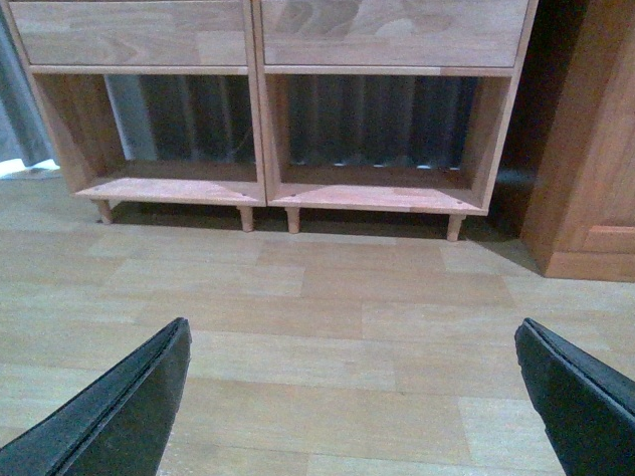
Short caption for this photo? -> Wooden furniture on a pale floor
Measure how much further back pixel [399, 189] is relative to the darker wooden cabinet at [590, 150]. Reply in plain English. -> About 35.3 centimetres further away.
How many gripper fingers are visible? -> Two
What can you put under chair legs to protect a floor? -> Felt pads
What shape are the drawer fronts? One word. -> Rectangular
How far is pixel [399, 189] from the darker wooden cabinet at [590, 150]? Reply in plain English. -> Looks like 48.6 centimetres.
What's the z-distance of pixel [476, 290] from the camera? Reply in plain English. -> Approximately 97.4 centimetres.
